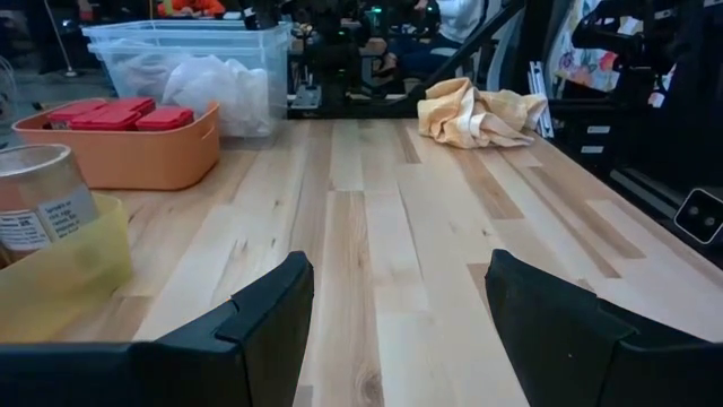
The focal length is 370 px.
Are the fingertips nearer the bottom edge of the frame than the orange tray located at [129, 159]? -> yes
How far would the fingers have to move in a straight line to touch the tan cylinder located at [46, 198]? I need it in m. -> 0.265
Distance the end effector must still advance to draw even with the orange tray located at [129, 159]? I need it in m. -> 0.316
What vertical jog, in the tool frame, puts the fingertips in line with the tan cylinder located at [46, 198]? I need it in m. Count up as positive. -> -0.023
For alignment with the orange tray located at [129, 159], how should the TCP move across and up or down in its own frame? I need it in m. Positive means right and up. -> (-0.284, -0.036)
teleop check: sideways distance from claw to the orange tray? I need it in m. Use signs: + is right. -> -0.284
